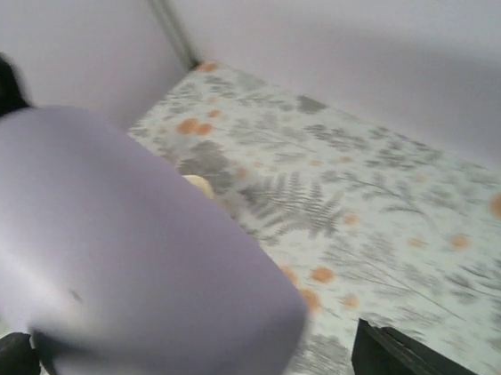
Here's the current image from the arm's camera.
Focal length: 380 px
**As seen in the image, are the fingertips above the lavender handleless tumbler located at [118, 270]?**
No.

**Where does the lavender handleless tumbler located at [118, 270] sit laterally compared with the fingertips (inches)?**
Looks like 0.8 in to the left.

